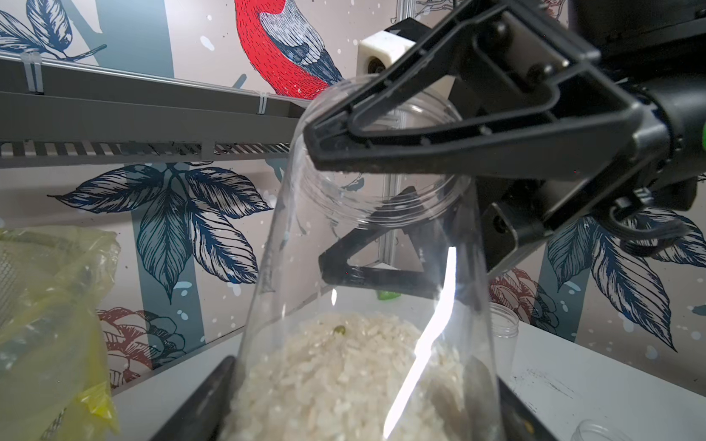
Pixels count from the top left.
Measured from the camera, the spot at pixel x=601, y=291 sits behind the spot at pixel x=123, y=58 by 8.4in.
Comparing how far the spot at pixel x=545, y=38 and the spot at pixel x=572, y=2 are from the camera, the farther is the spot at pixel x=572, y=2.
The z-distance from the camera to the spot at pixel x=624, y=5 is 4.9in.
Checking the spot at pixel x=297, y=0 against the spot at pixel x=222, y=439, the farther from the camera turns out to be the spot at pixel x=297, y=0.
